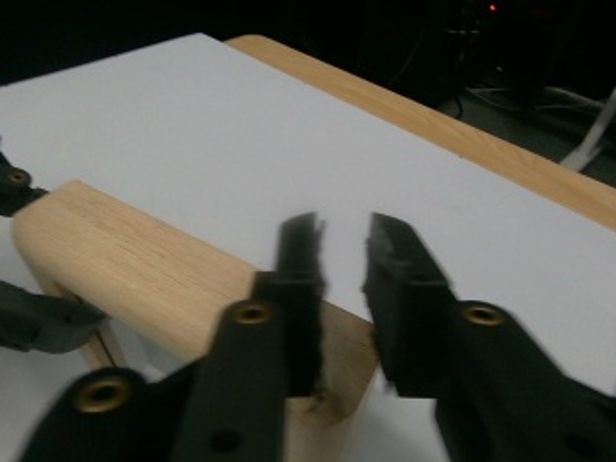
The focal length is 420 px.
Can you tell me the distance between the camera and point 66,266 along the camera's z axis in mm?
127

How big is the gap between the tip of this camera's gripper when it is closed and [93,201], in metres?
0.09

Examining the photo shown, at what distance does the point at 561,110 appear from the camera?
179.2 cm

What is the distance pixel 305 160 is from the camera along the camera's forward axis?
1.208 feet

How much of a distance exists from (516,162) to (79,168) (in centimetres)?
40.6

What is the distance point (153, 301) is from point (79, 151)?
0.983 ft

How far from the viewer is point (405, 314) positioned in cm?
7.6

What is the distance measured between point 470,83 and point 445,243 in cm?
184.9

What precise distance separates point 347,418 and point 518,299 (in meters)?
0.22

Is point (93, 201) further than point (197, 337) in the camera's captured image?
Yes

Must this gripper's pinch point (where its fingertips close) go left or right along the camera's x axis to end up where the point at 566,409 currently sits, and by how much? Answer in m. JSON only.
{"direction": "right", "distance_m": 0.024}

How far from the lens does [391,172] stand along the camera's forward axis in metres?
0.36

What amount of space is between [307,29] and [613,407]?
1.94 meters

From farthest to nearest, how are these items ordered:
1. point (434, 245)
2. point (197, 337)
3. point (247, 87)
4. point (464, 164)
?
point (247, 87) > point (464, 164) > point (434, 245) > point (197, 337)

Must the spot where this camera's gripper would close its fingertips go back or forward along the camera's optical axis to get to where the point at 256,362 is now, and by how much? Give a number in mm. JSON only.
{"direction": "back", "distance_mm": 53}

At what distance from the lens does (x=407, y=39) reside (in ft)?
4.77

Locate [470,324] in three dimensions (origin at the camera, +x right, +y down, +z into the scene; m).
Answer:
(0.026, 0.015, 0.067)

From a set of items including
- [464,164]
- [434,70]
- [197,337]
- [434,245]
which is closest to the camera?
[197,337]

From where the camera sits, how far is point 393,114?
479 millimetres

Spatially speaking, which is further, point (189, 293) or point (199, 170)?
point (199, 170)

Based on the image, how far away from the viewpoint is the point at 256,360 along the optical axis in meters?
0.06

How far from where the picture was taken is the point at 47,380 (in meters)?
0.21

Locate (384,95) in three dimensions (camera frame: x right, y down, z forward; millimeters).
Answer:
(93, -166, 512)

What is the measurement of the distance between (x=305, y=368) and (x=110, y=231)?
0.09 m

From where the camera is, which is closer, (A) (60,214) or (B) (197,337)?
(B) (197,337)

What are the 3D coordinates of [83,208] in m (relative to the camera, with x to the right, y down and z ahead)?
(-0.076, -0.008, 0.140)

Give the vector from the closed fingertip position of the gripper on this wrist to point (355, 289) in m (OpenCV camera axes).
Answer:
(0.023, 0.031, 0.157)
